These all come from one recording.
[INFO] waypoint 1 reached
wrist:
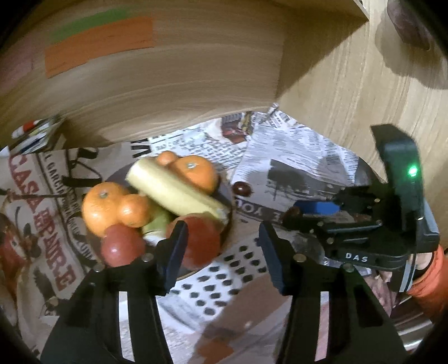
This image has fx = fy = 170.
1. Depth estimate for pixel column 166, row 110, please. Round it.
12 inches
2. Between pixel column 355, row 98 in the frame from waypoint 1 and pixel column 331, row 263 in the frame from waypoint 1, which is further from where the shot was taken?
Pixel column 355, row 98 in the frame from waypoint 1
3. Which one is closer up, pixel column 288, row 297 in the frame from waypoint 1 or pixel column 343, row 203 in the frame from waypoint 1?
Pixel column 288, row 297 in the frame from waypoint 1
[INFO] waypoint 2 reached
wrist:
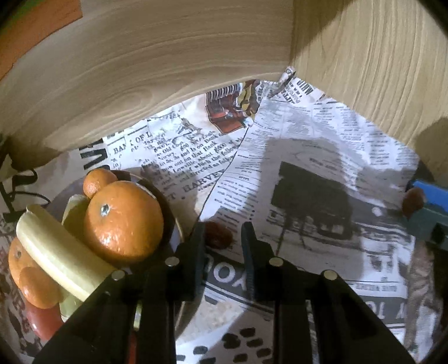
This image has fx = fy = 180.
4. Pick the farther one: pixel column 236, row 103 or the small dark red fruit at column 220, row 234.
Pixel column 236, row 103
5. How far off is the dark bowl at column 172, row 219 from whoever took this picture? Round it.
5 inches
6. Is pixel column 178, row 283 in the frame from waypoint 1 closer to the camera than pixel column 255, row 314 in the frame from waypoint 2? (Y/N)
N
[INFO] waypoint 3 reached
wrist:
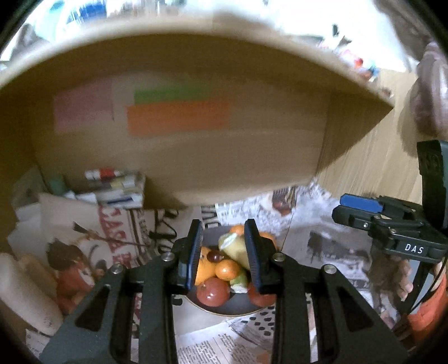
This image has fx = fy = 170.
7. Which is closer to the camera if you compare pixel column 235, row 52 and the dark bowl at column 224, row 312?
Pixel column 235, row 52
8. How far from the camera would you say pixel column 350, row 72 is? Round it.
5 inches
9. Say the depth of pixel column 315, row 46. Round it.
5 inches
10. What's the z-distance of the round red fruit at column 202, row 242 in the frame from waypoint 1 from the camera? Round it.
5 inches
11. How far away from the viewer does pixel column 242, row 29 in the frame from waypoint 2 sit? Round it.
8 inches
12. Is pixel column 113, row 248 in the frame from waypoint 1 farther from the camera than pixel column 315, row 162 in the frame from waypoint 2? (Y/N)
N
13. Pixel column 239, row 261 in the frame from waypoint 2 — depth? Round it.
5 inches
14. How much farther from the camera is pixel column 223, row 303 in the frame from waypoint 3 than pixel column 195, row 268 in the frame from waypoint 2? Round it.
5 inches
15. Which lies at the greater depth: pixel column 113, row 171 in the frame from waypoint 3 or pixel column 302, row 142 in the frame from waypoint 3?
Pixel column 302, row 142 in the frame from waypoint 3
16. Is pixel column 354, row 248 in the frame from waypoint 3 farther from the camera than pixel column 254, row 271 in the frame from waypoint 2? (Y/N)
Y
